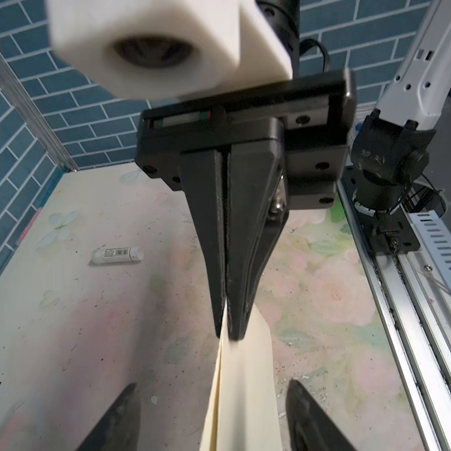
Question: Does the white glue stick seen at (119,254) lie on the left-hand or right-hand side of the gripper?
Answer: Left

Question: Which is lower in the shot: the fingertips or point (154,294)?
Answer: The fingertips

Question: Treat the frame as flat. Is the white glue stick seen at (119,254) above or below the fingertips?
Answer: Above

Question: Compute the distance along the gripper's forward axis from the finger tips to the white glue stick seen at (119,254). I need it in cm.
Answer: Roughly 36.3 cm

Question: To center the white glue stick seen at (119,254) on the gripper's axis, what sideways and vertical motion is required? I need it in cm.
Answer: Left by 16.9 cm / down by 14.0 cm

